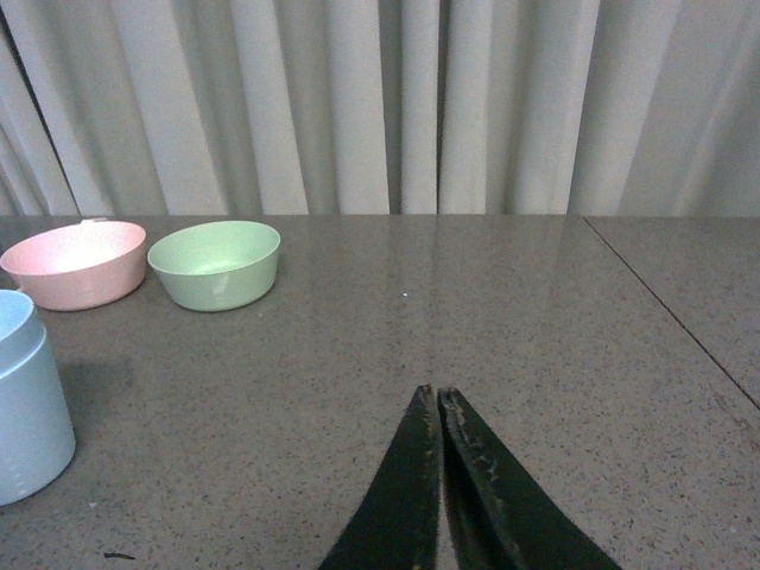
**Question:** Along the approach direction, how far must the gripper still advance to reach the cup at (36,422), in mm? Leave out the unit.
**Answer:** 101

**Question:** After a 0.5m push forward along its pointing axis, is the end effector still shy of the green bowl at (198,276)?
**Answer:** No

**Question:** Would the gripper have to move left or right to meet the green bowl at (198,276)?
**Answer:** left

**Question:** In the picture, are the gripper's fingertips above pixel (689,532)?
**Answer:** Yes

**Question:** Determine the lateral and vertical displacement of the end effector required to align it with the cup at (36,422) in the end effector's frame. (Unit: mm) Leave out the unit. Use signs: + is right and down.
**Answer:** [-188, 112]

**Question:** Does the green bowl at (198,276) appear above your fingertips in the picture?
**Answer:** Yes

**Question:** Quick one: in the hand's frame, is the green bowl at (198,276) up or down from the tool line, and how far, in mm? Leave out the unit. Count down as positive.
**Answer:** 112

